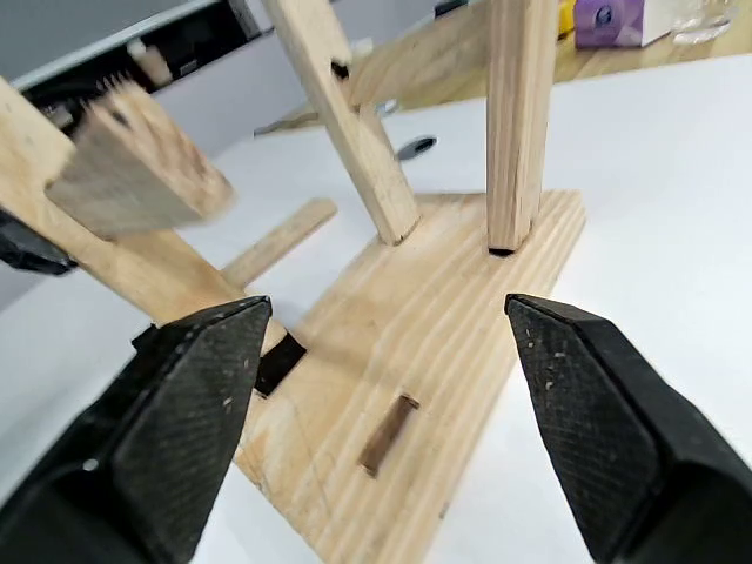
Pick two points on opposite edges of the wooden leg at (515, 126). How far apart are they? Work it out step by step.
Physical span ≈ 3.1 cm
Edges: (486, 126), (546, 127)
Span in pixels = √((546 − 486)² + (127 − 126)²) = 60 px
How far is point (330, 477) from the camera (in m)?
0.160
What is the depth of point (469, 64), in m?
0.164
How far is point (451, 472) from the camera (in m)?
0.153
